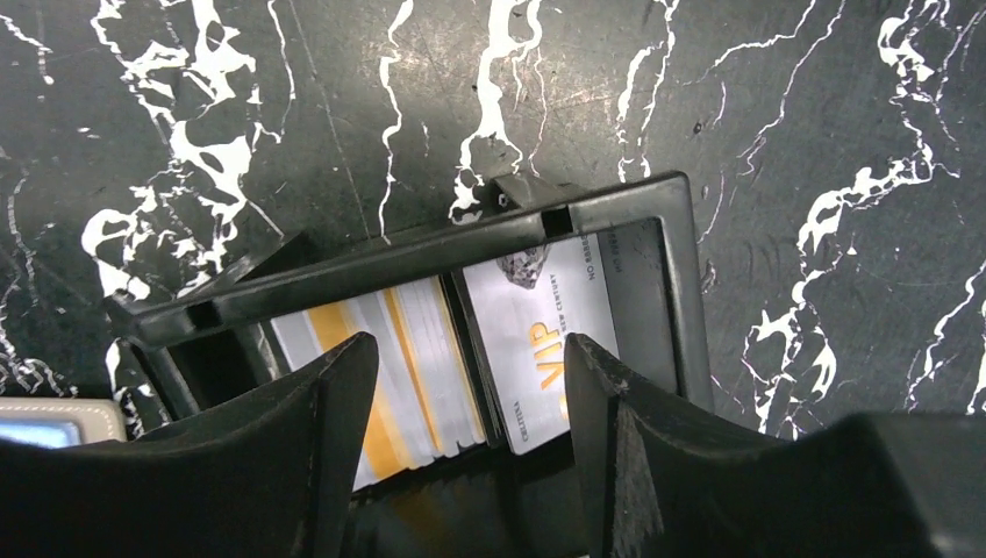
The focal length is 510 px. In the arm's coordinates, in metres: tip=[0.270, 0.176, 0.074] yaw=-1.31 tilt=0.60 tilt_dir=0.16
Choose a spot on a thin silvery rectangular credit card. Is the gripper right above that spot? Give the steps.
Thin silvery rectangular credit card: at (538, 297)
Spot straight below the gripper: (464, 309)
Offset right in the image ≈ 0.028 m
Offset up in the image ≈ 0.003 m
Image right, in the arm's axes = (cos(yaw), sin(yaw)) = (cos(-1.31), sin(-1.31)) = (0.258, -0.966)
Image up, in the arm's axes = (-sin(yaw), cos(yaw)) = (0.966, 0.258)
Move = offset right × image right + offset up × image up = 0.028 × (0.258, -0.966) + 0.003 × (0.966, 0.258) = (0.010, -0.026) m
Goal = tip + move = (0.270, 0.176) + (0.010, -0.026) = (0.280, 0.150) m
Distance to move = √(0.010² + (-0.026)²) = 0.028 m
Lined up (within 0.02 m)? 0.028 ≥ 0.02, so no
